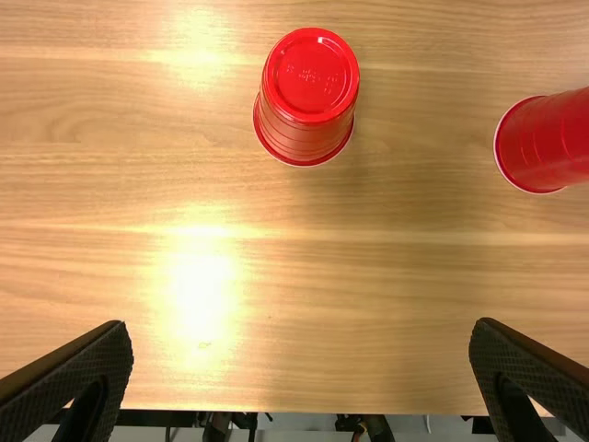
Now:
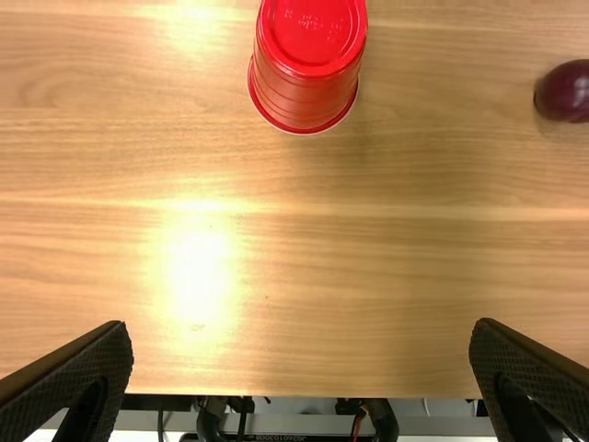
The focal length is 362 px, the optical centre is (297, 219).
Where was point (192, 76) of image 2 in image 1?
[203, 114]
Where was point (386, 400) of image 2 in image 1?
[384, 416]
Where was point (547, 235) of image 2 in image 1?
[532, 258]
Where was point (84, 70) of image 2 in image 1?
[104, 109]
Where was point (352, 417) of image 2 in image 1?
[351, 434]
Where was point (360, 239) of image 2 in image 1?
[357, 263]
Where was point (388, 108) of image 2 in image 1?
[382, 142]
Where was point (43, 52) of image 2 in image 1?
[69, 94]
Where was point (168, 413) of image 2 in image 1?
[175, 429]
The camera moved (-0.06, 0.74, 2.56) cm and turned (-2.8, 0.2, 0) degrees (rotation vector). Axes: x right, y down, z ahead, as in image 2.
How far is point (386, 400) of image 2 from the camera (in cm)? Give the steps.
Same point in image 1: (384, 416)
Lens distortion: small
With the camera's turn undone = (384, 416) rotated by (2.8, -0.2, 0) degrees = (381, 393)
Shift in y = 393 - 400 = -7 px, too small to triangulate
Depth: about 35.1 cm
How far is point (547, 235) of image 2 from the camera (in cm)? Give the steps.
Same point in image 1: (532, 258)
Lens distortion: small
With the camera's turn undone = (532, 258) rotated by (2.8, -0.2, 0) degrees = (529, 240)
Shift in x = 529 - 547 = -18 px
Pixels from centre = 529 - 297 = 232 px
Depth = (focal length * move right - pixels from centre * move ahead) / shift = (362 * (-0.06) - 232 * 2.56) / (-18) = (-21.72 - 593.92) / (-18) = -615.64 / (-18) = 34.2 cm
